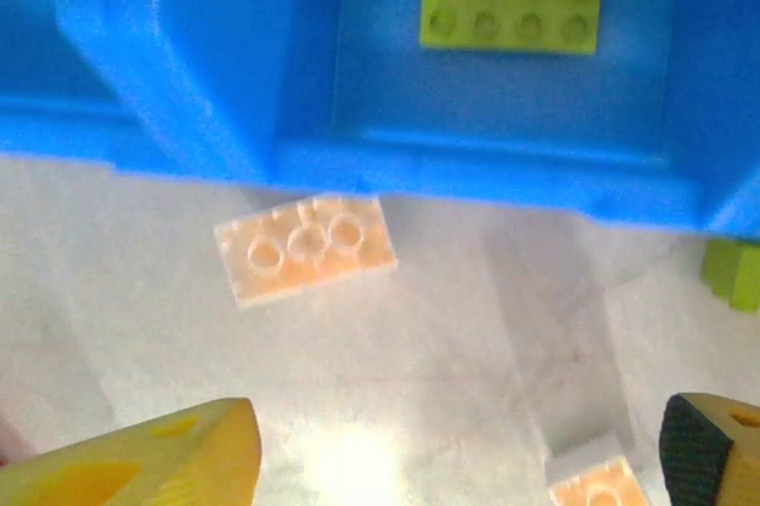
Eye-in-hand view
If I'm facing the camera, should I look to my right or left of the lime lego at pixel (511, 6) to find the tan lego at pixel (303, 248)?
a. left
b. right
b. right
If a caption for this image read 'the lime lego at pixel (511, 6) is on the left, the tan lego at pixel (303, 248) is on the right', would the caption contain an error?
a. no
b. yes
b. yes
